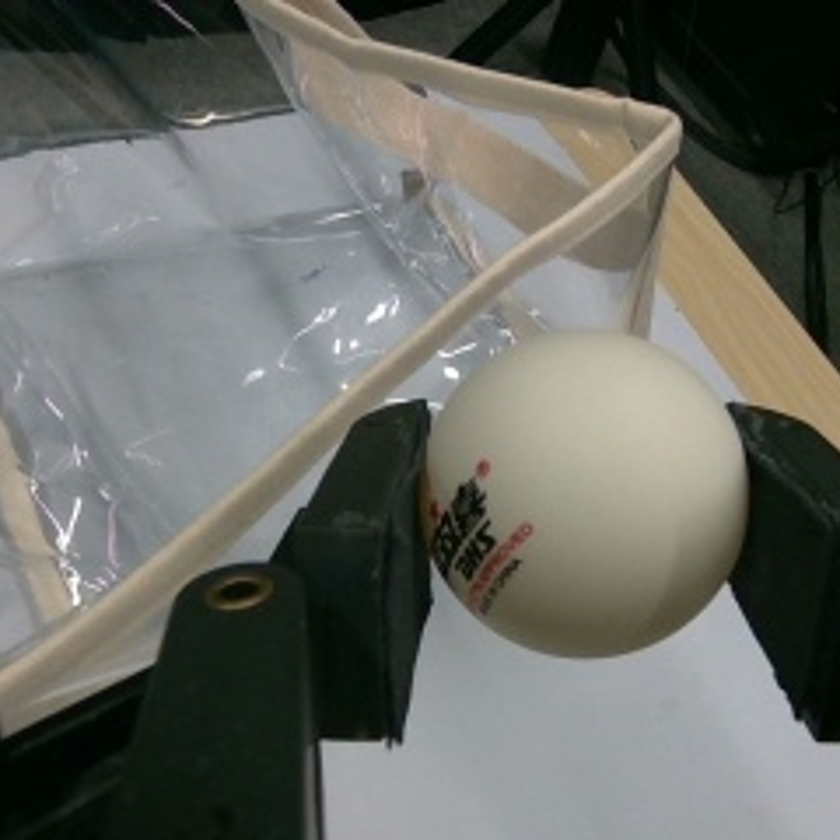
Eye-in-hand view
Question: If an object sitting exactly at the photo's centre swapped places with the white table tennis ball, which way would the white table tennis ball move, left or right?
Answer: left

Question: In a 1x2 grid whose cells are indexed by increasing x, which cell contains the white table tennis ball, column 1 or column 0?
Answer: column 1

